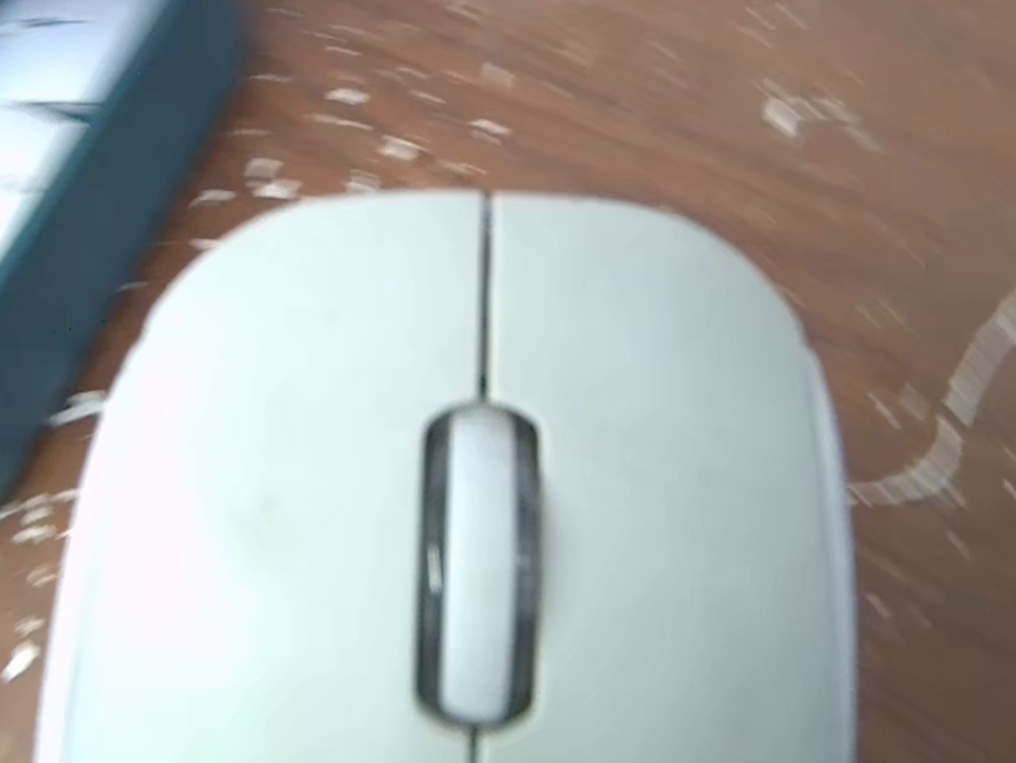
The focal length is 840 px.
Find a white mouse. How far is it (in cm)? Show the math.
Location: (446, 727)
Opposite edges: (51, 630), (851, 630)
Size in pixels = 851 − 51 = 800 px
True size ≈ 5.4 cm
Depth = focal length × true size / size in pixels = 840 × 5.4 / 800 = 5.7 cm
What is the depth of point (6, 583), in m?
0.260
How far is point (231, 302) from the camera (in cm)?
6.4
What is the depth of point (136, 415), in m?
0.061
